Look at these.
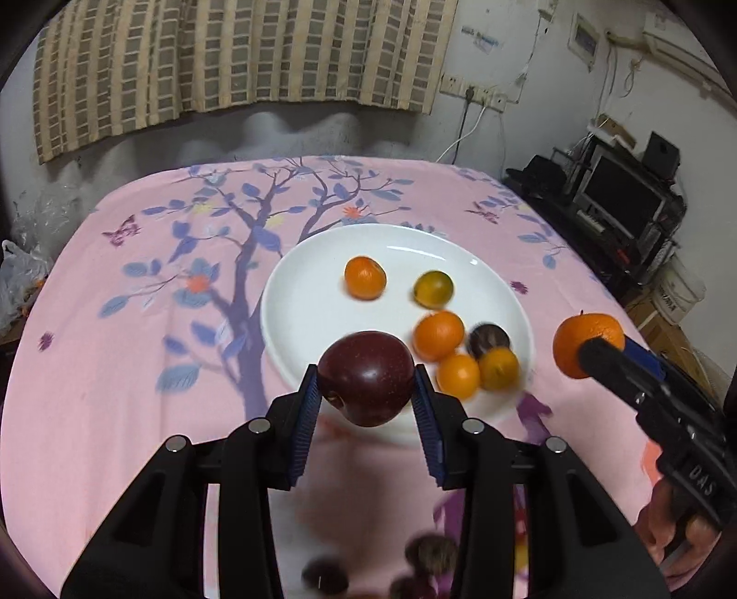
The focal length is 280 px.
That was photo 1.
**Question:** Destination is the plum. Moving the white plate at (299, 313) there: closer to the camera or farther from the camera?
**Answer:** closer

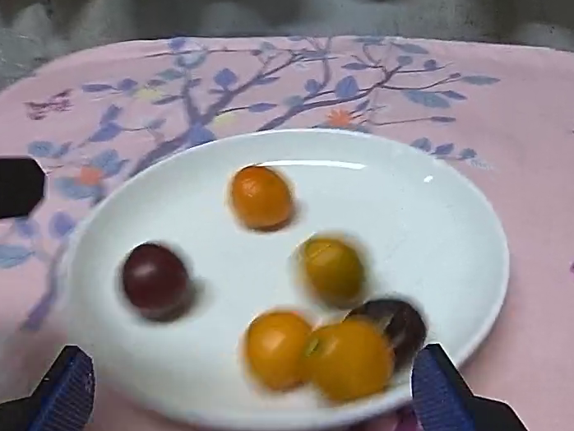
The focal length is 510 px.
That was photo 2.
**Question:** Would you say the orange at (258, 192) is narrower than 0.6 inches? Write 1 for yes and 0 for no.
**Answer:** 0

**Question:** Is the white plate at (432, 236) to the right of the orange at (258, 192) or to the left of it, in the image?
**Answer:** right

